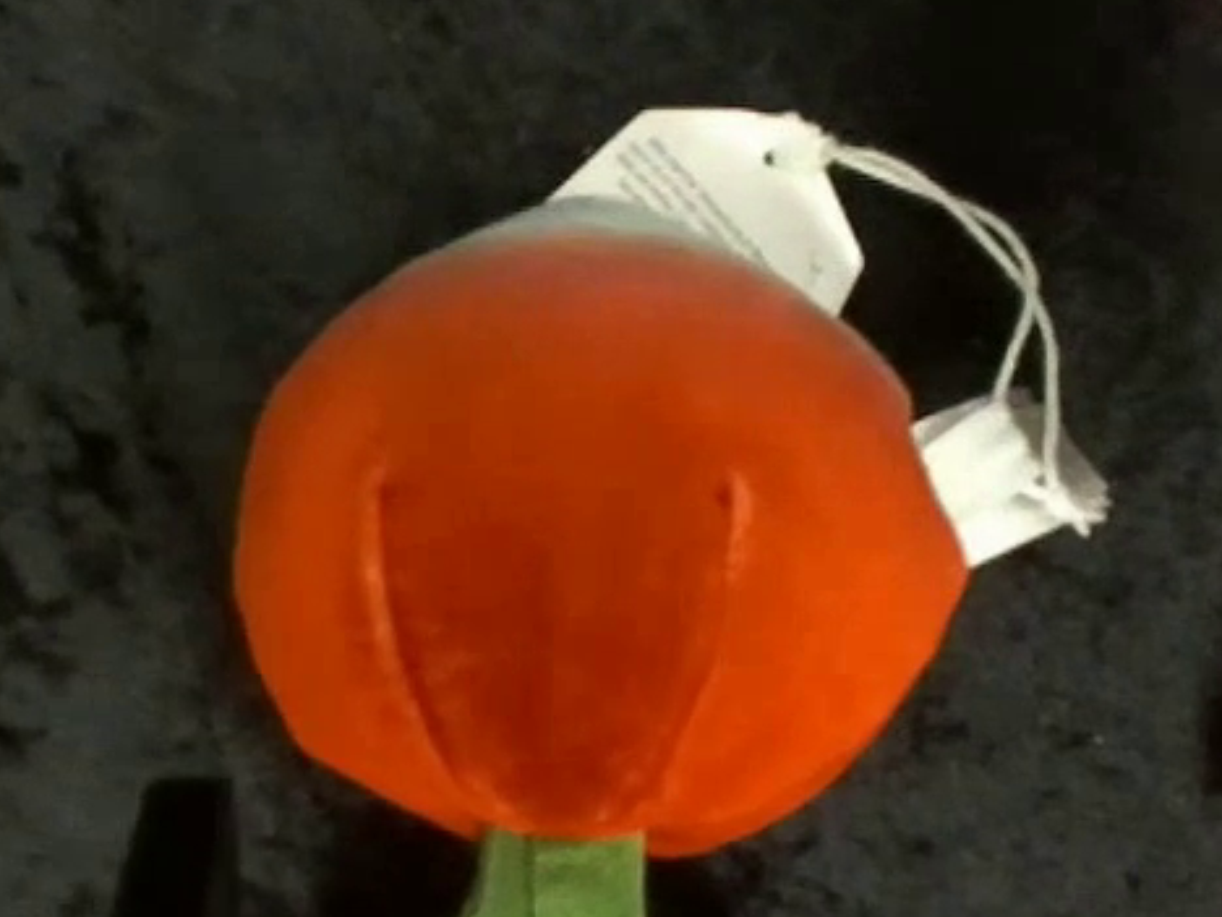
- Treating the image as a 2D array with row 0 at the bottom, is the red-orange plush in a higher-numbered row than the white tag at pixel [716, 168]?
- no
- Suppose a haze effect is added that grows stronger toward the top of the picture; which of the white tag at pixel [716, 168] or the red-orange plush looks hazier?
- the white tag
